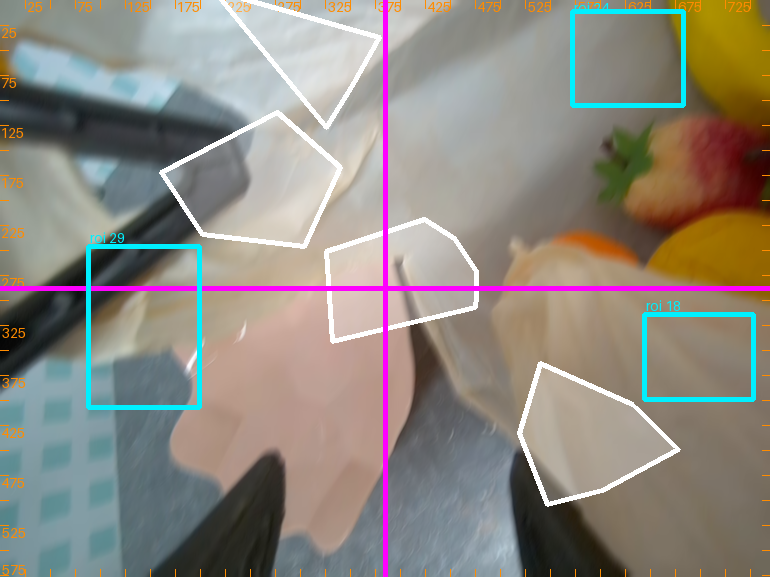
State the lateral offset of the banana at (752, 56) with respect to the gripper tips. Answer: right 16.2 centimetres
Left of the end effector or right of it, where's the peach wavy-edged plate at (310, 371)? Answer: left
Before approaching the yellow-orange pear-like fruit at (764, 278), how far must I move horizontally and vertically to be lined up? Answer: right 13.1 centimetres, up 3.7 centimetres
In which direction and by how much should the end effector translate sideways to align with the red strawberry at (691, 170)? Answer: right 13.1 centimetres
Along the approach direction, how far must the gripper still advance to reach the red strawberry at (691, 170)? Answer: 8.9 centimetres
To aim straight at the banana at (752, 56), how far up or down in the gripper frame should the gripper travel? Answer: up 10.6 centimetres
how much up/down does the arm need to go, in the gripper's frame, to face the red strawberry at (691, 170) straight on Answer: up 6.4 centimetres
